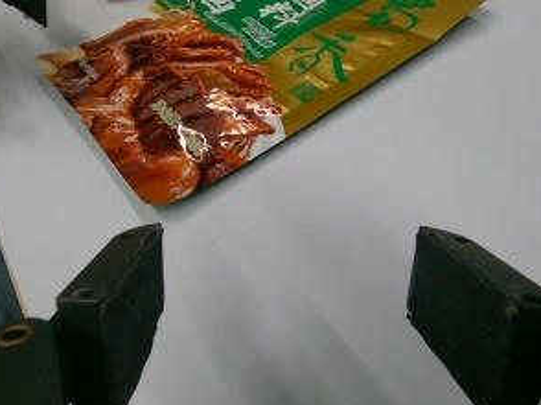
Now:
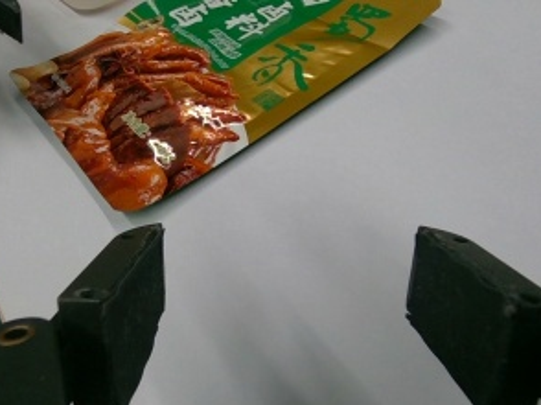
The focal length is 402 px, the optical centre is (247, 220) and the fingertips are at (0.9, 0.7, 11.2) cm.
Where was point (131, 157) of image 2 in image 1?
[161, 148]
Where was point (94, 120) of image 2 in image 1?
[123, 109]
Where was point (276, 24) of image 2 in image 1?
[312, 13]
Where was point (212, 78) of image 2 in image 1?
[246, 67]
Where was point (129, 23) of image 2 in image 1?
[160, 9]
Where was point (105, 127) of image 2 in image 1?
[134, 116]
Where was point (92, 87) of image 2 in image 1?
[121, 74]
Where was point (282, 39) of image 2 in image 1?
[319, 28]
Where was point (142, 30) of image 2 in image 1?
[173, 17]
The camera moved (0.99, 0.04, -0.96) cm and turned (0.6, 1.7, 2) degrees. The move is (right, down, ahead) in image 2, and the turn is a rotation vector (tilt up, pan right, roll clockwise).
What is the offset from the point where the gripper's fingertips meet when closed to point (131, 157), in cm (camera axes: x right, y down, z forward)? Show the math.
Match in image 1: (161, 148)
Lens distortion: small
Corrected for the turn = (161, 148) rotated by (-0.6, -1.7, -2) degrees = (146, 155)
Disparity in x = 146 - 131 = 15 px
Pixels from centre = 146 - 247 = -101 px
Depth = (focal length · move right - pixels from centre · move ahead) / disparity = (402 · 0.99 - (-101) · (-0.96)) / 15 = (397.98 - 96.96) / 15 = 301.02 / 15 = 20.1 cm
Right of the camera = (x - centre x) · depth / focal length = (131 - 247) · 20.1 / 402 = -5.8 cm
Down from the camera = (y - centre y) · depth / focal length = (157 - 220) · 20.1 / 402 = -3.2 cm
Offset = (right, down, depth) - fingertips = (-5.8, -3.2, 20.1) - (0.9, 0.7, 11.2) = (-6.7, -3.9, 8.9) cm
Between the fingers? no
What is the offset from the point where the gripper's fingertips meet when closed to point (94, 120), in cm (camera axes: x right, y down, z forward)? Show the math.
Match in image 1: (123, 109)
Lens distortion: small
Corrected for the turn = (123, 109) rotated by (-0.6, -1.7, -2) degrees = (106, 117)
Disparity in x = 106 - 94 = 12 px
Pixels from centre = 106 - 247 = -141 px
Depth = (focal length · move right - pixels from centre · move ahead) / disparity = (402 · 0.99 - (-141) · (-0.96)) / 12 = (397.98 - 135.36) / 12 = 262.62 / 12 = 21.9 cm
Right of the camera = (x - centre x) · depth / focal length = (94 - 247) · 21.9 / 402 = -8.3 cm
Down from the camera = (y - centre y) · depth / focal length = (120 - 220) · 21.9 / 402 = -5.4 cm
Offset = (right, down, depth) - fingertips = (-8.3, -5.4, 21.9) - (0.9, 0.7, 11.2) = (-9.2, -6.1, 10.7) cm
Between the fingers? no
